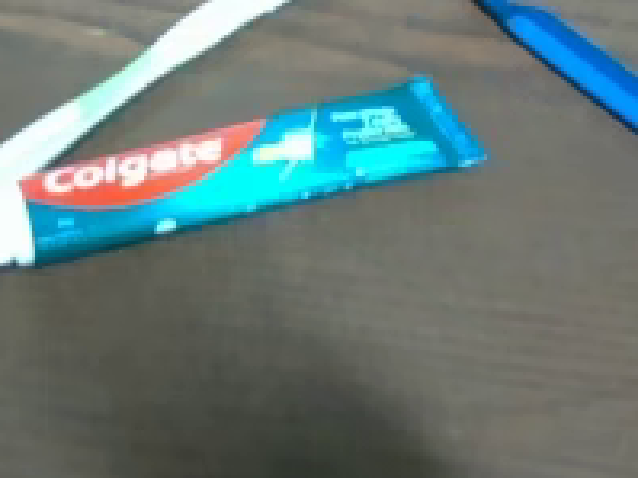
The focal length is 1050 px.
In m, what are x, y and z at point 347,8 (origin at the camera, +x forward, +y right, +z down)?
(0.333, 0.008, -0.073)

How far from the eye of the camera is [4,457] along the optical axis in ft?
0.743

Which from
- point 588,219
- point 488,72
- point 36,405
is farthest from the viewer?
point 488,72

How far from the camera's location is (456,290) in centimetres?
27.1

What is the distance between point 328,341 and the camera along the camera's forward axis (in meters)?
0.257

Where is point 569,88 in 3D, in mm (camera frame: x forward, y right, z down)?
(320, 70, -44)

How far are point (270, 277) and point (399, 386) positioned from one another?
0.041 meters

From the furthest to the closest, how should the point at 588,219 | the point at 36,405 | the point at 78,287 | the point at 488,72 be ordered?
the point at 488,72, the point at 588,219, the point at 78,287, the point at 36,405

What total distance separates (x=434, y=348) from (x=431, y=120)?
0.067m

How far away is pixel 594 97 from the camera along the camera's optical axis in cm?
31.3

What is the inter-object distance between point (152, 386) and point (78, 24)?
0.425 ft

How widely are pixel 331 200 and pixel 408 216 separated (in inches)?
0.80

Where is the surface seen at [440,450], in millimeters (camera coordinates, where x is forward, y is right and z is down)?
(243, 25, 47)

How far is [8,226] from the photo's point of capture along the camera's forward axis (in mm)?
247

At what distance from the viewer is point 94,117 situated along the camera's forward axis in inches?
11.14

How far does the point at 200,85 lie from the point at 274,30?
0.034 metres

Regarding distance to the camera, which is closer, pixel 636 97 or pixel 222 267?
pixel 222 267

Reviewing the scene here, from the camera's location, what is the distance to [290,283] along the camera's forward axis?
0.266 m

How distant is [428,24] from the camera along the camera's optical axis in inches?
13.03

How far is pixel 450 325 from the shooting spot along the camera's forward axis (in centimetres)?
26.4

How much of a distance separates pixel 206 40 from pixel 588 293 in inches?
5.01

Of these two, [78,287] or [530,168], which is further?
[530,168]
